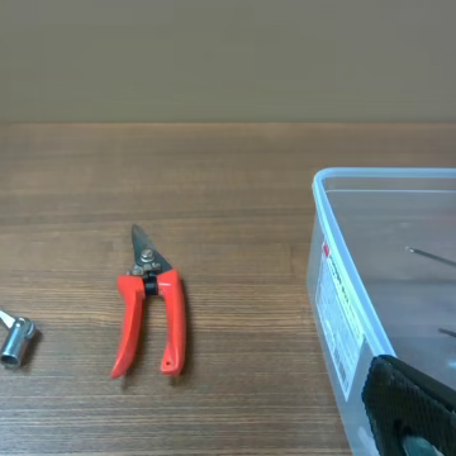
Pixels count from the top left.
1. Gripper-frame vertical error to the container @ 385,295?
The up/down offset of the container @ 385,295 from the tool axis, in the end effector's frame, is 119 millimetres down.
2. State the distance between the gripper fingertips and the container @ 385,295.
The gap is 287 millimetres.
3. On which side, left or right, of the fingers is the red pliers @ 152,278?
That's left.
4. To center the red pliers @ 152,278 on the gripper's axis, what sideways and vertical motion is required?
Move 19 millimetres to the left and 113 millimetres down.
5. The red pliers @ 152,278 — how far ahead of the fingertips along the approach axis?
The red pliers @ 152,278: 216 millimetres.
